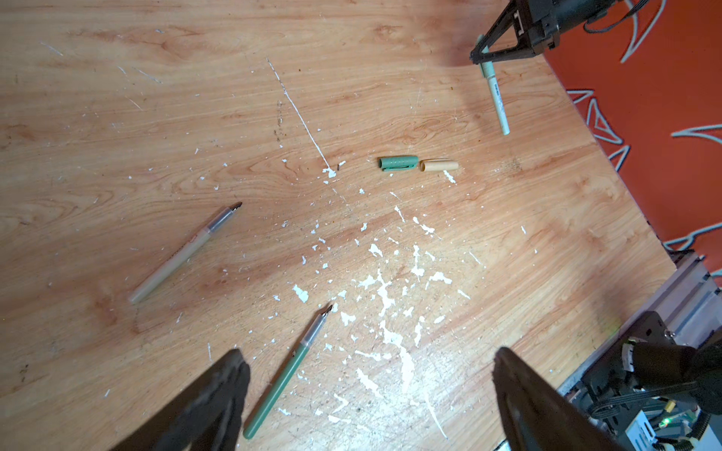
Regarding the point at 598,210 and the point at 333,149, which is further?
the point at 598,210

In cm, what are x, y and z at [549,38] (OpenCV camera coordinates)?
(23.4, -21.3, 32.0)

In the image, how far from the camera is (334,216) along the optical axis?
304 mm

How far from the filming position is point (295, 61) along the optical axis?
355 millimetres

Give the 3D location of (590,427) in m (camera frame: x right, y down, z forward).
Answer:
(0.055, 0.048, 0.061)

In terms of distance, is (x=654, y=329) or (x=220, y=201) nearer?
(x=220, y=201)

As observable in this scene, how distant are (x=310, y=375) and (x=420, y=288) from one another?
150mm

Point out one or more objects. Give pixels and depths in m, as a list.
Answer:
- tan pen (184,253): 0.242 m

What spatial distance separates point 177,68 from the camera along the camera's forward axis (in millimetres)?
303

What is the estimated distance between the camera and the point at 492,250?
356mm

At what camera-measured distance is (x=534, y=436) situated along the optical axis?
7.7cm

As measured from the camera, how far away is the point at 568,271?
38.6 centimetres

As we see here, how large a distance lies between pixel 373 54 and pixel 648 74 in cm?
54.4

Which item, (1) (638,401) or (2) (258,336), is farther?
(1) (638,401)

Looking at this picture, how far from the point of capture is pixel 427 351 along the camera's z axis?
0.945ft

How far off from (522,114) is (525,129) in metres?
0.029

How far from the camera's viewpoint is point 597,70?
54.9 cm

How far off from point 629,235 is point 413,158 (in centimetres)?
43.6
